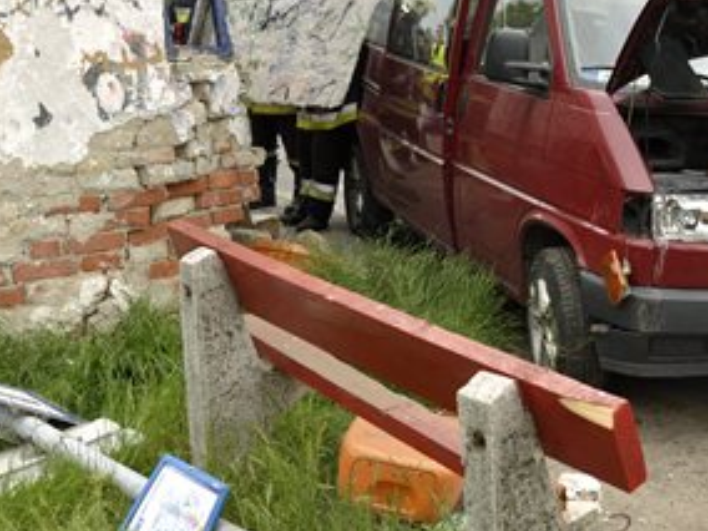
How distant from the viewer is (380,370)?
3.20 meters

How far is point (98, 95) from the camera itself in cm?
517

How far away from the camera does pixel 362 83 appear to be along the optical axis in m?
7.68

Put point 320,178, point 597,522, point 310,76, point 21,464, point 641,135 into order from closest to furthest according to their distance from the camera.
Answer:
point 597,522 < point 21,464 < point 641,135 < point 310,76 < point 320,178

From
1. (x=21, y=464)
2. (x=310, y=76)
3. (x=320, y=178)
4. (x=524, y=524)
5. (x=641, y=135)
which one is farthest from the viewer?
(x=320, y=178)

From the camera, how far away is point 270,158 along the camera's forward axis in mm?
8553

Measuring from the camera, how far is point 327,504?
3634 mm

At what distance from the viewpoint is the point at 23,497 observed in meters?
3.78

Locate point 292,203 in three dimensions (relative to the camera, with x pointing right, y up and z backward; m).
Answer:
(-0.44, 0.45, -8.81)

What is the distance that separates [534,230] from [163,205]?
165 cm

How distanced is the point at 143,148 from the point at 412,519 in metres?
2.41

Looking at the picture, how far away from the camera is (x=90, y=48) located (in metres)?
5.11

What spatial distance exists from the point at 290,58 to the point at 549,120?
1912 millimetres

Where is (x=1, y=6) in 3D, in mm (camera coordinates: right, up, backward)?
(-1392, 1029, -4911)

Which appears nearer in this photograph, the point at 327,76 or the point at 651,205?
the point at 651,205

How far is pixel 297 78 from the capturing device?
6.65 m

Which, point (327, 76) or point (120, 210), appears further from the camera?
point (327, 76)

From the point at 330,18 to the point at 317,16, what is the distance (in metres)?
0.08

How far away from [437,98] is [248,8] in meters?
1.07

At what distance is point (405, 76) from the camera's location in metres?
6.85

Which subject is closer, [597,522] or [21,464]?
[597,522]

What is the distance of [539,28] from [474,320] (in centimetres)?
136

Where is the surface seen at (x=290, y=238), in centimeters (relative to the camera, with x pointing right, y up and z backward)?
(-36, 16, -696)
